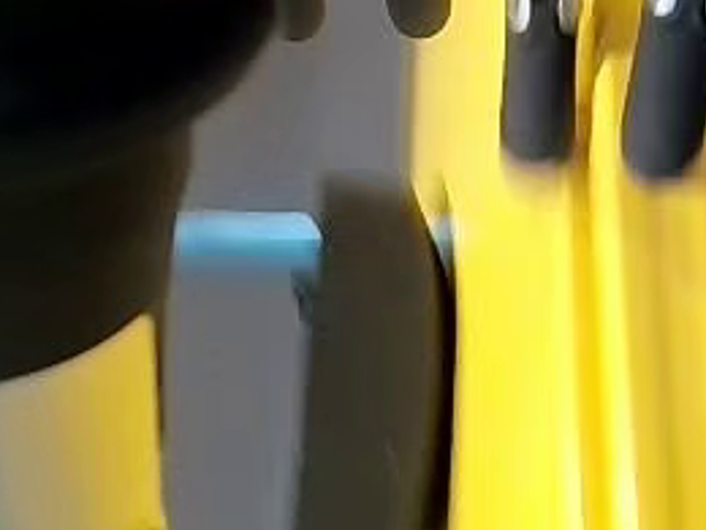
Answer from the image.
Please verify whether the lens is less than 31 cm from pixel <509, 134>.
Yes
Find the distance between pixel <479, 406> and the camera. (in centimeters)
It's 20.2 cm away.
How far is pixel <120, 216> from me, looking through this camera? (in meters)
Around 0.072 m.
